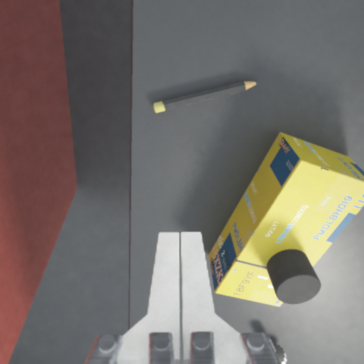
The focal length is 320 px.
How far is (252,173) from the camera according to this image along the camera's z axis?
1.113 ft

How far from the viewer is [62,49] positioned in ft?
3.587

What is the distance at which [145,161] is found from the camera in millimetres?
324

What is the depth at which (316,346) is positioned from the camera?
526 millimetres

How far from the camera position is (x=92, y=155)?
4.380 ft

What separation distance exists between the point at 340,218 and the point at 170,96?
0.195 m

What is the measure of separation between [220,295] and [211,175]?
0.196 meters

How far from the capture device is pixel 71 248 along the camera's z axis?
160.4cm

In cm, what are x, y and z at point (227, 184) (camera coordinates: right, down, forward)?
(4.9, 0.3, 34.5)

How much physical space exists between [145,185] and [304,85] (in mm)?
180

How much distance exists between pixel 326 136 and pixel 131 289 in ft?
0.990

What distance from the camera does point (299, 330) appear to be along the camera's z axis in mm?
498

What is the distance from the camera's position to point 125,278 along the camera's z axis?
5.709 ft

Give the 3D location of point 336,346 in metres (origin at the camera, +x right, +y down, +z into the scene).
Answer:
(0.253, 0.268, 0.528)
